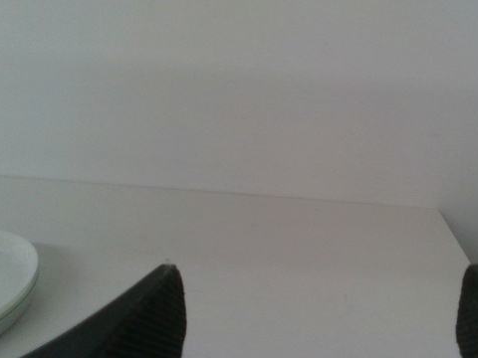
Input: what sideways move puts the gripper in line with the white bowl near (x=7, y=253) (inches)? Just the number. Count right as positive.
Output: -11
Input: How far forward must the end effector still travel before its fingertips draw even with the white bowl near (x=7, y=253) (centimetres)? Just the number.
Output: 28
